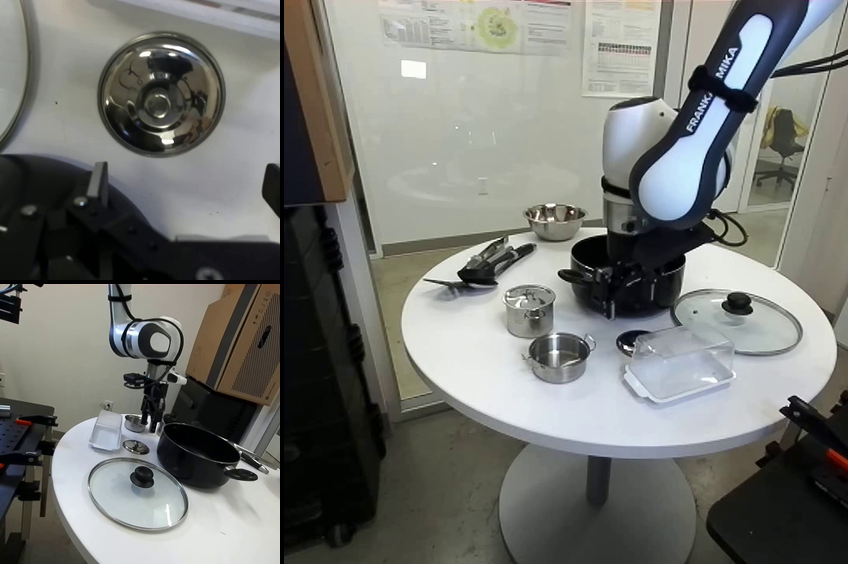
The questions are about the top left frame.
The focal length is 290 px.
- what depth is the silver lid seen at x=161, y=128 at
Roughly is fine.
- Roughly 0.22 m
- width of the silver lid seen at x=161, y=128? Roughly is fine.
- Roughly 0.10 m
